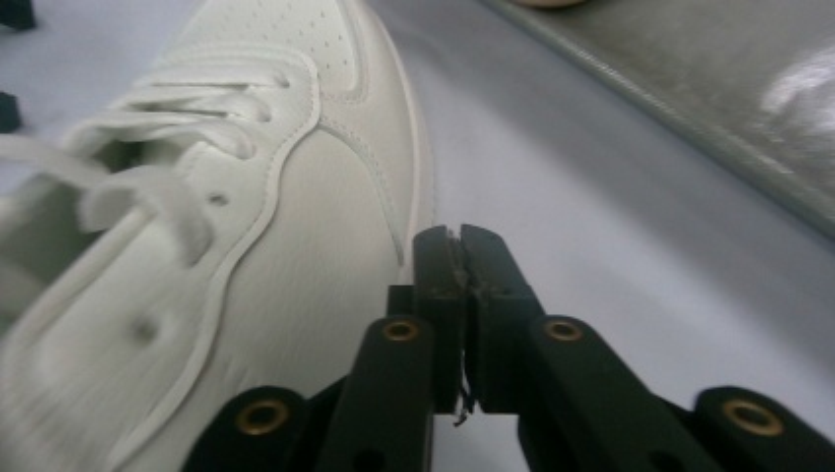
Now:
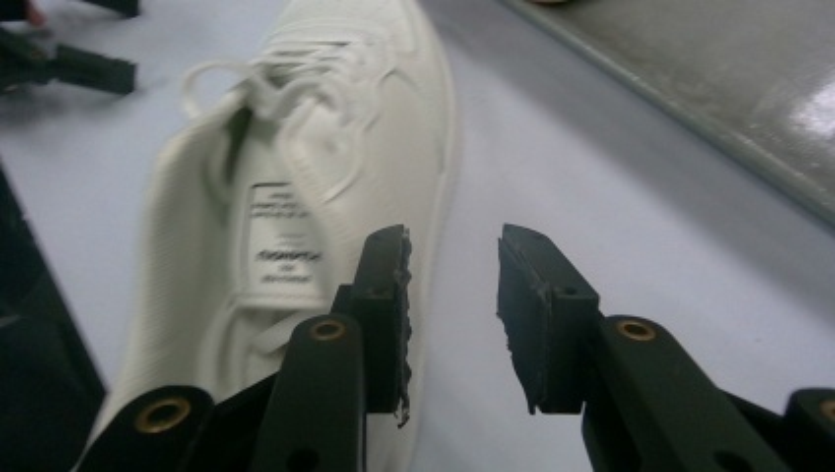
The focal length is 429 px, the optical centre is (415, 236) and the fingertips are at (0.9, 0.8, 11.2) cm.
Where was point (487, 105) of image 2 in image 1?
[468, 144]
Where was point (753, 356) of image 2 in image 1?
out of view
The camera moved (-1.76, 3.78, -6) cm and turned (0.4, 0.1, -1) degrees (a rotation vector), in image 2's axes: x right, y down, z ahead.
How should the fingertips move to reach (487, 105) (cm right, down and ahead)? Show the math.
Same point in image 1: (468, 144)
Lens distortion: small
Corrected for the turn = (468, 144) rotated by (-0.4, -0.1, 1) degrees = (469, 148)
Parallax in y = 148 - 105 = 43 px
Pixels from centre = 148 - 236 = -88 px
Depth = (focal length · move down - pixels from centre · move ahead) / parallax = (429 · 3.78 - (-88) · (-6)) / 43 = (1621.62 - 528) / 43 = 1093.62 / 43 = 25.4 cm
Right of the camera = (x - centre x) · depth / focal length = (487 - 415) · 25.4 / 429 = 4.3 cm
Down from the camera = (y - centre y) · depth / focal length = (105 - 236) · 25.4 / 429 = -7.8 cm
Offset = (right, down, depth) - fingertips = (4.3, -7.8, 25.4) - (0.9, 0.8, 11.2) = (3.4, -8.6, 14.2) cm
Is that point where the fingertips would close? no
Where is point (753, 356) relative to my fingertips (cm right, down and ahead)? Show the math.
Same point in image 1: out of view, so can't triangulate
Depth ≈ 17.9 cm
Right of the camera ≈ 14.3 cm
Down from the camera ≈ 5.1 cm
Offset = (right, down, depth) - fingertips = (14.3, 5.1, 17.9) - (0.9, 0.8, 11.2) = (13.4, 4.3, 6.7) cm
Is that point where the fingertips would close? no
